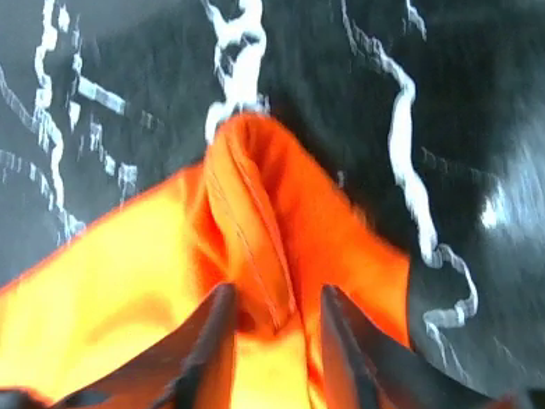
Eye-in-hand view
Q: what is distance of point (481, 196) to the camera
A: Looks like 151 millimetres.
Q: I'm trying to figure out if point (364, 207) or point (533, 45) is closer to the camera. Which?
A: point (533, 45)
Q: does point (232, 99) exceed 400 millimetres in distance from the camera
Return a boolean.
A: False
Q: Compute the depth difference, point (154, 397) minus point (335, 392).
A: Around -42 millimetres, I think.
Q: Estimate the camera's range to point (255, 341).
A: Maybe 165 millimetres.
